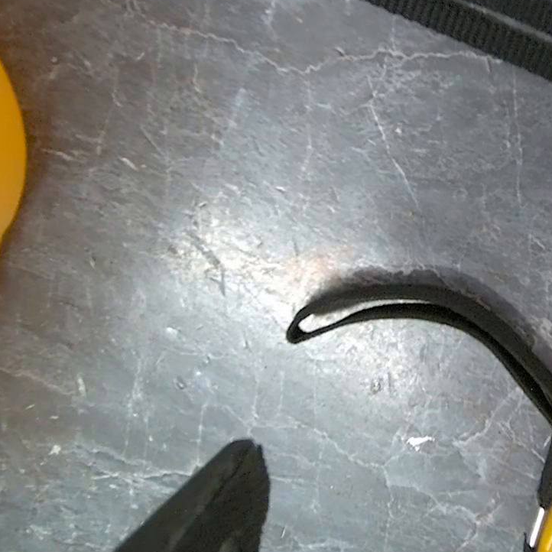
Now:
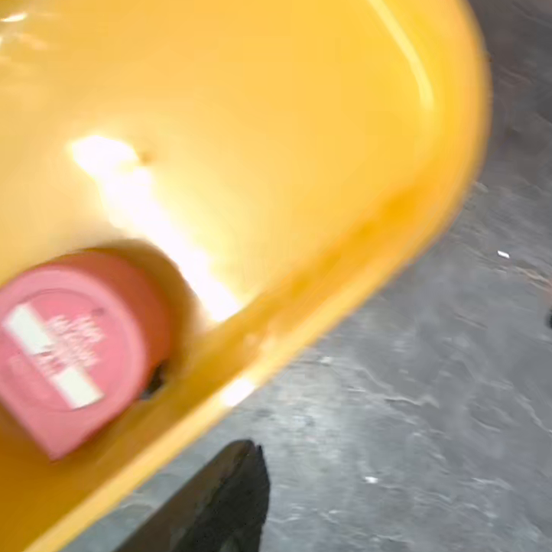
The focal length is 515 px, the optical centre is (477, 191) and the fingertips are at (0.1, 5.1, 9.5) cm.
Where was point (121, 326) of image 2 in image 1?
out of view
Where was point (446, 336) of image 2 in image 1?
[180, 380]
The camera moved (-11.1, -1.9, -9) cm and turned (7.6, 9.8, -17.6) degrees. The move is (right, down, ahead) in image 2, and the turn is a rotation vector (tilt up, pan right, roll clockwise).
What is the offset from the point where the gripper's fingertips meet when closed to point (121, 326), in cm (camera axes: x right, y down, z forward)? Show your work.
Match in image 1: out of view, so can't triangulate
Estimated depth ≈ 18.5 cm
Right of the camera ≈ -12.8 cm
Down from the camera ≈ 4.5 cm
From the fingertips = (right, down, depth) - fingertips = (-12.8, 4.5, 18.5) - (0.1, 5.1, 9.5) = (-12.9, -0.6, 9.0) cm
Between the fingers? no
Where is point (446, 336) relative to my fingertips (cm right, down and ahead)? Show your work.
Match in image 1: (180, 380)
Lens distortion: small
With the camera's turn undone = (180, 380) rotated by (-7.6, -9.8, 17.6) degrees = (-38, 358)
Parallax in x = -38 - 446 = -484 px
Pixels from centre = -38 - 477 = -515 px
Depth = (focal length · move right - pixels from centre · move ahead) / parallax = (515 · (-11.1) - (-515) · (-9)) / (-484) = (-5716.5 - 4635) / (-484) = -10351.5 / (-484) = 21.4 cm
Right of the camera ≈ -1.3 cm
Down from the camera ≈ 5.6 cm
From the fingertips = (right, down, depth) - fingertips = (-1.3, 5.6, 21.4) - (0.1, 5.1, 9.5) = (-1.4, 0.5, 11.9) cm
Between the fingers? no
